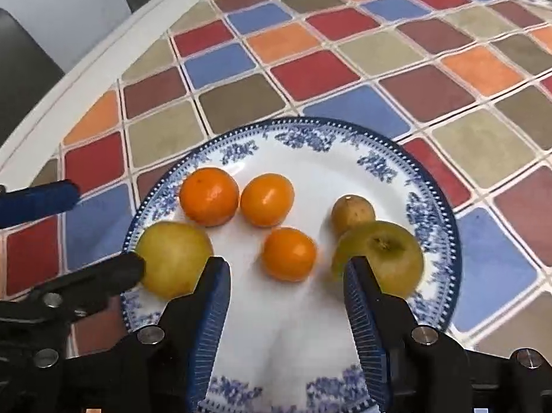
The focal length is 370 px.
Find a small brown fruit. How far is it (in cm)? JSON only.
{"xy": [354, 212], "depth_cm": 21.1}
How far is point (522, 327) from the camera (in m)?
0.169
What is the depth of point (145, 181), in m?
0.285
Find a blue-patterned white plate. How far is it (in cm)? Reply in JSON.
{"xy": [281, 377], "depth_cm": 17.3}
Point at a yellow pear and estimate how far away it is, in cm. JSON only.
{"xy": [174, 259], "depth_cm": 18.8}
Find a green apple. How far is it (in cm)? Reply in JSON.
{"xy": [385, 254], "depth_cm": 16.9}
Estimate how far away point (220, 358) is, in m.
0.184
